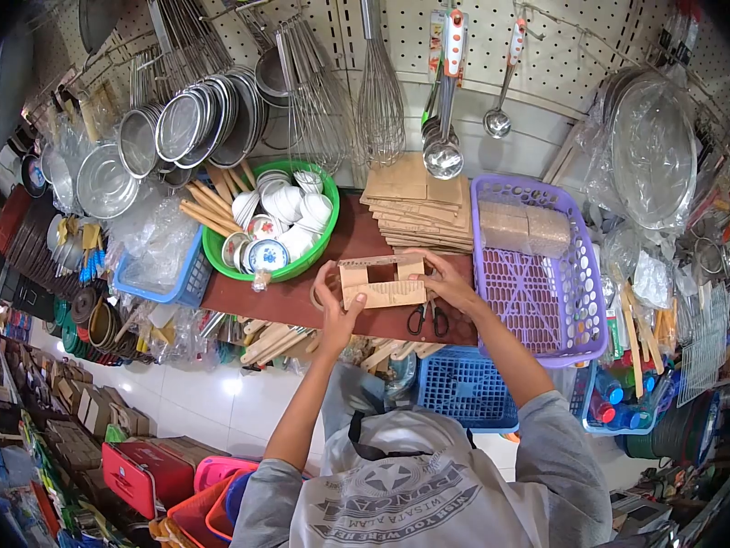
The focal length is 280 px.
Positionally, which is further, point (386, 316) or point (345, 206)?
point (345, 206)

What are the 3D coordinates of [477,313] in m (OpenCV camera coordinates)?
(0.184, 0.064, 0.430)

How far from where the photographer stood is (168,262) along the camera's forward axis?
627 mm

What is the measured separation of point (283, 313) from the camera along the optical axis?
0.69m

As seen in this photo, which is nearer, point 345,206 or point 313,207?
point 313,207

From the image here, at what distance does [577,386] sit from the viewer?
67.2 centimetres

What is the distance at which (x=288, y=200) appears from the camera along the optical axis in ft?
1.97

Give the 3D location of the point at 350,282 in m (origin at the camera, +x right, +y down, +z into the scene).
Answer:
(-0.022, 0.013, 0.438)

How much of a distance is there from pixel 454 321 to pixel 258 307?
1.589ft

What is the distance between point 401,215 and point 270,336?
0.68m

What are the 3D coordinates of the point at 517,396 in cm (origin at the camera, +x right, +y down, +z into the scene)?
(24.9, 19.8, 37.7)

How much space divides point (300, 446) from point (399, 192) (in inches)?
20.43

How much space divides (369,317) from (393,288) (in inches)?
8.47

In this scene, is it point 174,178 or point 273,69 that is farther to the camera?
point 174,178

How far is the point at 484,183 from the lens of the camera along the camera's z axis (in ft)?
2.09

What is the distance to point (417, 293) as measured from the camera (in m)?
0.44

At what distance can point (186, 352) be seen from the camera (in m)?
1.00

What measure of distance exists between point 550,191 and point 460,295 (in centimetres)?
47.6

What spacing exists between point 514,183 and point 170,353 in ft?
4.73

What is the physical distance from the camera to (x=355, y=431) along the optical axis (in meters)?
0.51

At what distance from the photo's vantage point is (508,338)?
1.277 ft

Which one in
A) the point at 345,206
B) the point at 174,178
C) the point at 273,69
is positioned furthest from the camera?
the point at 345,206

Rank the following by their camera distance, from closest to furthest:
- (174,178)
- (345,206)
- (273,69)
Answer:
(273,69)
(174,178)
(345,206)
